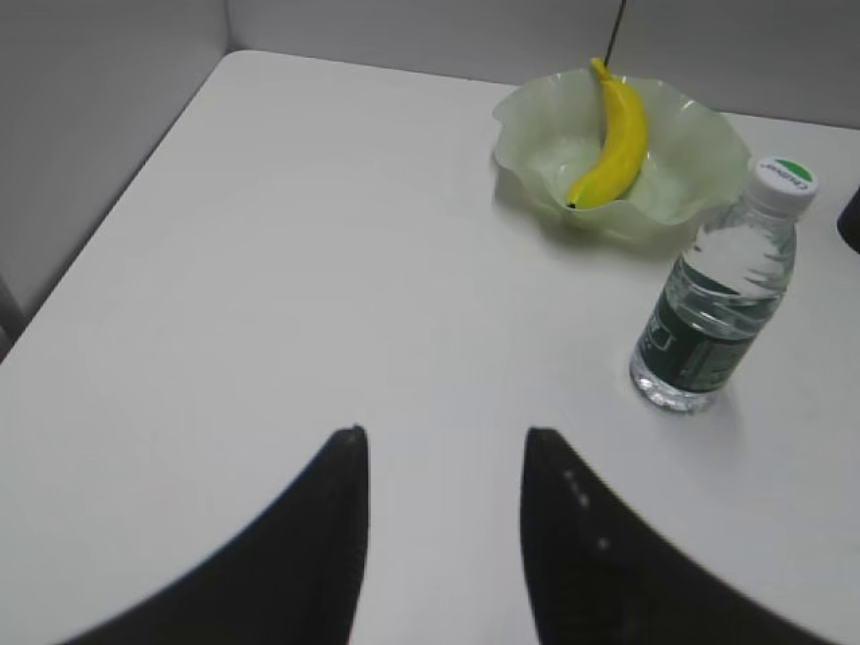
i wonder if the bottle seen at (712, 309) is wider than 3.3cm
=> Yes
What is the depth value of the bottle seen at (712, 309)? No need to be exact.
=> 37cm
